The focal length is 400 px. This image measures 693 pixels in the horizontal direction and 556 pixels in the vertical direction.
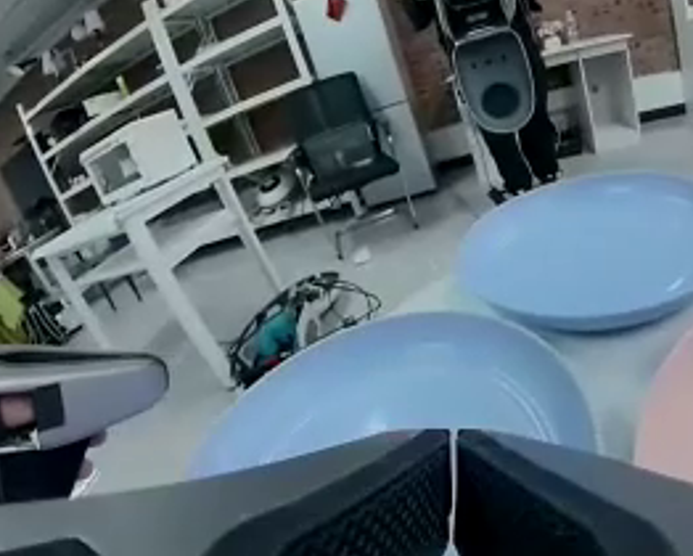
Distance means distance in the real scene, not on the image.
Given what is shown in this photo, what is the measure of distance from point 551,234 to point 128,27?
4.293 m

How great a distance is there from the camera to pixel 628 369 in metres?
0.202

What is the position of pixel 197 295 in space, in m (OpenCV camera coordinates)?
(-1.005, 0.122, 2.759)

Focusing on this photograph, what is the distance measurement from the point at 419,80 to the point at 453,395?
2999mm

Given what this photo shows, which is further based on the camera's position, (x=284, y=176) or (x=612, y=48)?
(x=284, y=176)

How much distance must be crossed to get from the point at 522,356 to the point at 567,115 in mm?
2873

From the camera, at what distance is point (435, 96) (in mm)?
2799

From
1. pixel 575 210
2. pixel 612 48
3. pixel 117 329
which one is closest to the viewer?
pixel 575 210

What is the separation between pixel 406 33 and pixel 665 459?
123.20 inches

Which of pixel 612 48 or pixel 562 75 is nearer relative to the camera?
pixel 612 48

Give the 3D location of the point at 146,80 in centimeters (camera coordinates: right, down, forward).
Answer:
(-186.9, -169.4, 336.7)

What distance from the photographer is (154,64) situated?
3.273 meters

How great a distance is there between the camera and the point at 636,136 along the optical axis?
6.618 ft

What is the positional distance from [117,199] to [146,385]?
184.3cm

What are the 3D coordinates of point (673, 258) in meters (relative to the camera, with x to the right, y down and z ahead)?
(0.256, -0.011, 0.251)

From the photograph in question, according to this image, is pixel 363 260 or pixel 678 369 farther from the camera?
pixel 363 260

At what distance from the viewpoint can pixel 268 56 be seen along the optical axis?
2981mm

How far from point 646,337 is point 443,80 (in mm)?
2969

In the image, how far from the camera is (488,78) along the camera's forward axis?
1495mm

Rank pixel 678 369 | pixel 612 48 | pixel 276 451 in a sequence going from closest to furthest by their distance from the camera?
pixel 678 369 < pixel 276 451 < pixel 612 48

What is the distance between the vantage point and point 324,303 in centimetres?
172.6

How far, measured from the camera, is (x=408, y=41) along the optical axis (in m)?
2.652

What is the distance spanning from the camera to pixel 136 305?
10.261 ft
